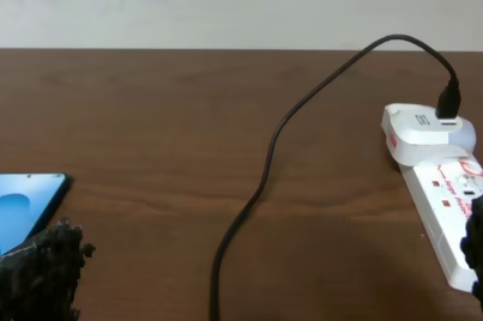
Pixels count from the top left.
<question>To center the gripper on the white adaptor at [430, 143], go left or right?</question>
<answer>Right.</answer>
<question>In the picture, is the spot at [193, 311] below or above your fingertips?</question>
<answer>Below.</answer>
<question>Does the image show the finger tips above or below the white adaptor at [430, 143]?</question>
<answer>Below.</answer>
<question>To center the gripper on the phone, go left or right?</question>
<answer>Left.</answer>
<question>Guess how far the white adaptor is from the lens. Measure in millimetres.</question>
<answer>326 mm.</answer>
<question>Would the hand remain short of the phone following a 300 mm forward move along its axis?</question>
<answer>No.</answer>
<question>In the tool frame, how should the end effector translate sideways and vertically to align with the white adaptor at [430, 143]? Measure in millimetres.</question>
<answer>144 mm to the right, 91 mm down.</answer>
